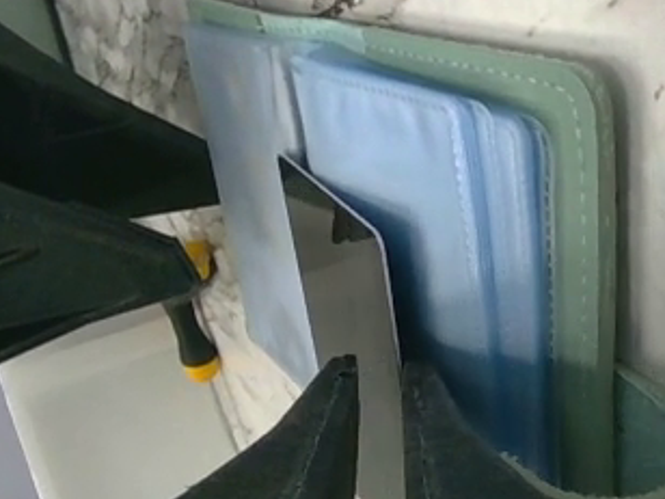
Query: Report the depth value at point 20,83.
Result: 23.7cm
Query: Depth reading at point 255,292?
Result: 23.2cm
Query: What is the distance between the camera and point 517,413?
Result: 13.0cm
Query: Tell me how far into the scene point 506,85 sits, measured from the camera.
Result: 11.5cm
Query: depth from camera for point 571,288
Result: 11.3cm
